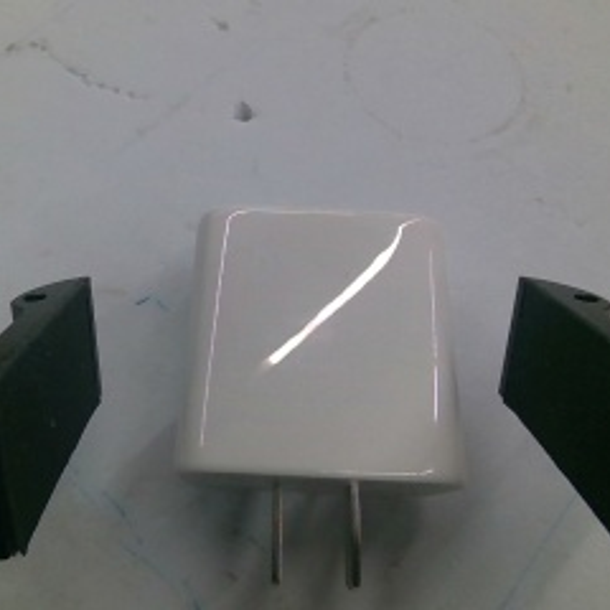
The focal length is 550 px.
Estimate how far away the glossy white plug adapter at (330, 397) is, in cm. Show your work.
Real size ≈ 4.4 cm
Edge pixels: (186, 391), (452, 403)
Size in pixels = √((452 − 186)² + (403 − 391)²) = 266 px
Distance = focal length × real size / size in pixels = 550 × 4.4 / 266 = 9.1 cm
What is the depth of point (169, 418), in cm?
11.3
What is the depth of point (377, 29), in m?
0.157
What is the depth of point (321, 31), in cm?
15.7
